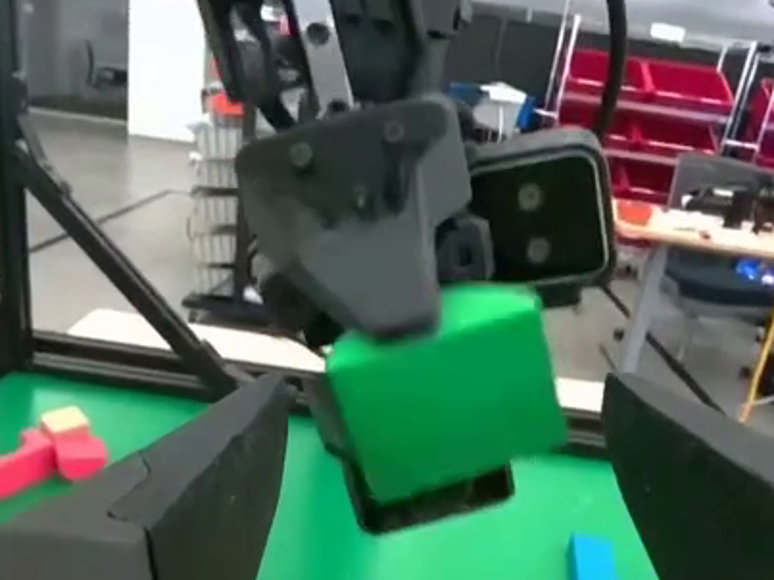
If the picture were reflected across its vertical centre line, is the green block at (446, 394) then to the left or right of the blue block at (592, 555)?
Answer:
Right
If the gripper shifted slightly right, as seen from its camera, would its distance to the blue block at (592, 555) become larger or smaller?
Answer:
Smaller
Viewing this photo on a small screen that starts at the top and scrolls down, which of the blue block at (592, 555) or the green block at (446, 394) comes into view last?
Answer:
The blue block
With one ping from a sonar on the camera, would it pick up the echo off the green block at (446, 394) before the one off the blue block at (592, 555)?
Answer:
Yes
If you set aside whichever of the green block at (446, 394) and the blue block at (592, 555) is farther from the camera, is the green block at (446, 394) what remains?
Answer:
Yes
